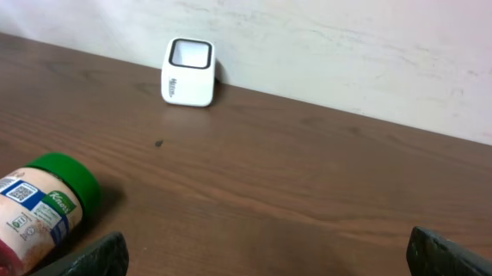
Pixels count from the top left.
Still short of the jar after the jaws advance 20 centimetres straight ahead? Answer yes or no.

No.

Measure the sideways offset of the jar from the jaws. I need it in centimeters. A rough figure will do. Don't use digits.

Seventeen centimetres left.

